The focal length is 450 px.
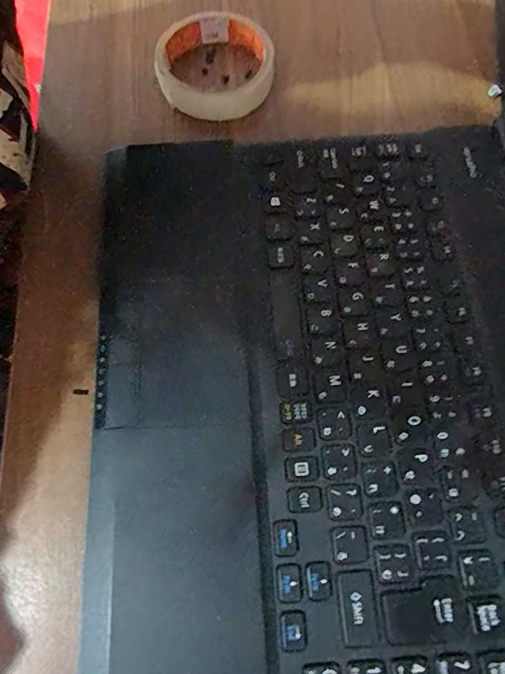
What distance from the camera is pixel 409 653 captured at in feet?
0.64

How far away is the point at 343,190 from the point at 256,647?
25.1cm

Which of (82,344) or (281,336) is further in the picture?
(82,344)

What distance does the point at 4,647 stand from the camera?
0.717 feet

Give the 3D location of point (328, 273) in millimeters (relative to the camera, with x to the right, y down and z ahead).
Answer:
(44, -37, 263)

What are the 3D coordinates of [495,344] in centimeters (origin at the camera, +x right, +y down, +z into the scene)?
(13.4, 0.4, 24.8)

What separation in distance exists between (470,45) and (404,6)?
74mm

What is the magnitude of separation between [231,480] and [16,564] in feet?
0.40

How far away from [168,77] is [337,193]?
0.16 metres

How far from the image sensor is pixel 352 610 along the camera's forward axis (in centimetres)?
20.2

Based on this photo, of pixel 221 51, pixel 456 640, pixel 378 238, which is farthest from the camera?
pixel 221 51

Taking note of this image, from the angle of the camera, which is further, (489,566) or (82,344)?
(82,344)

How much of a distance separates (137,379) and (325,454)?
10.7cm

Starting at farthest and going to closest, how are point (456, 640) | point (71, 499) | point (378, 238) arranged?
point (378, 238) → point (71, 499) → point (456, 640)

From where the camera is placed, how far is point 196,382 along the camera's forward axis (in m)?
0.24

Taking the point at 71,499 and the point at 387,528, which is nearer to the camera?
the point at 387,528

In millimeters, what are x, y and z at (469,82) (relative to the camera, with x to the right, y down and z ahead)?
(171, -200, 356)

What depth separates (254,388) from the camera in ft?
0.79

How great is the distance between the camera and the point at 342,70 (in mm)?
359

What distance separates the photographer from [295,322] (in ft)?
0.83

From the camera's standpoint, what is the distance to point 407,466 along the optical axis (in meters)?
0.22

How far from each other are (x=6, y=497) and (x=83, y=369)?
79mm

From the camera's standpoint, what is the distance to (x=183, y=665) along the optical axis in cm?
19.6
